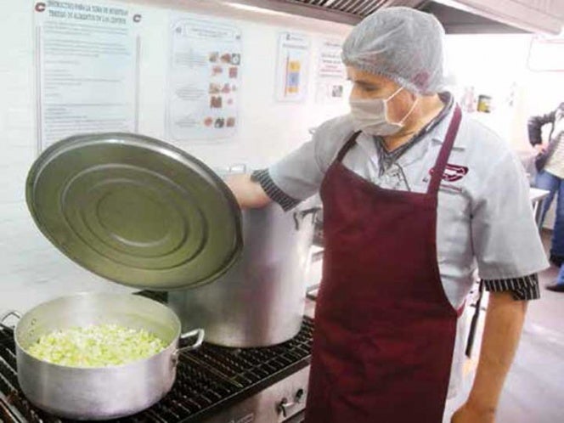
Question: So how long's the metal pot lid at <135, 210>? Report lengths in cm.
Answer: 46.3

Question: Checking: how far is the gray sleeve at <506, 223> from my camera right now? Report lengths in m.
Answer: 1.645

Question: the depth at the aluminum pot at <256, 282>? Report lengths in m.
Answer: 1.890

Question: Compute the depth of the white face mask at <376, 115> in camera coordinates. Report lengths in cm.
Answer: 170.8

